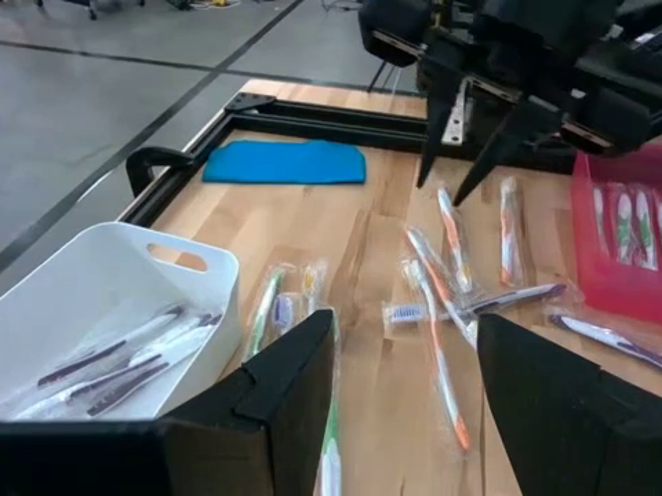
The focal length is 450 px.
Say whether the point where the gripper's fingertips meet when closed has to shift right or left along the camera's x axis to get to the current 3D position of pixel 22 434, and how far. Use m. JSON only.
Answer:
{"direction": "left", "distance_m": 0.043}

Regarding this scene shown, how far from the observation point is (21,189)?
197.7 centimetres

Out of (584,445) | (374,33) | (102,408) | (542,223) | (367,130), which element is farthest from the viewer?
(367,130)

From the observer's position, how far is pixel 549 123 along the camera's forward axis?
25.6 centimetres

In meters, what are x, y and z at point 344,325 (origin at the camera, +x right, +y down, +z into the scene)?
(0.012, 0.069, 0.396)

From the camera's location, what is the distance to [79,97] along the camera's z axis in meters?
2.600

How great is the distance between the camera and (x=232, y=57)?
307.5 centimetres

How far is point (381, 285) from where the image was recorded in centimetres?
43.2

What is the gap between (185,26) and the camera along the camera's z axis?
11.394 feet

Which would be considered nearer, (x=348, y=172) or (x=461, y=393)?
(x=461, y=393)

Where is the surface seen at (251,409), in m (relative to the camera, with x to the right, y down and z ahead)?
(-0.011, 0.022, 0.062)

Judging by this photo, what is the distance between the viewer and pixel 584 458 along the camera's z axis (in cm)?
6.1

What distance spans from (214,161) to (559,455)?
0.569 m

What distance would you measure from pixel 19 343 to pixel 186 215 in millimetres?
222

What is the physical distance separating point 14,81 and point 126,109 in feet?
2.554

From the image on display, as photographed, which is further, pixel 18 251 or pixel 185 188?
pixel 18 251

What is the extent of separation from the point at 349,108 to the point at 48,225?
5.219ft

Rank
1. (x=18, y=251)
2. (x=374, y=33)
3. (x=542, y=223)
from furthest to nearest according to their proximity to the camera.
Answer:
(x=18, y=251)
(x=542, y=223)
(x=374, y=33)

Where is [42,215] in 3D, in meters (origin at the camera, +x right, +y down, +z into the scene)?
(-1.139, -0.127, 1.850)

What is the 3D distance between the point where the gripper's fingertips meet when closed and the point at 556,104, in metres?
0.224

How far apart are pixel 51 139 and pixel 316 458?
103.33 inches

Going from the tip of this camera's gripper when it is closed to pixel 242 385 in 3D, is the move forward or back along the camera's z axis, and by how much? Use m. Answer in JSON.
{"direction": "back", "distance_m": 0.038}

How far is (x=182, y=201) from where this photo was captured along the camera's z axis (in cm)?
53.2

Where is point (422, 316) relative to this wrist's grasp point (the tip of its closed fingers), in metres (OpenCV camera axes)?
(0.064, 0.042, 0.291)

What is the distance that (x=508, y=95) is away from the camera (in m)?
0.283

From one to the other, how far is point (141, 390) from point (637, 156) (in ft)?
1.999

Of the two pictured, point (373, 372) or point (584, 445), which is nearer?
point (584, 445)
